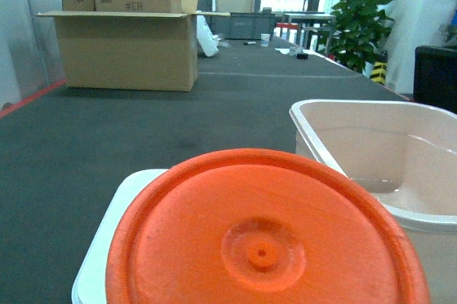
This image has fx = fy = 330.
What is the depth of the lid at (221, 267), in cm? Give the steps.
Real size: about 5.9 cm
Opposite edges: (107, 268), (420, 266)
Apparent size = sqrt((420 - 107)^2 + (268 - 266)^2) = 313 px
Depth = focal length * real size / apparent size = 330 * 5.9 / 313 = 6.2 cm
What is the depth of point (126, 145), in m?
0.745
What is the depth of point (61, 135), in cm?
78.9
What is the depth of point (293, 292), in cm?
6.3
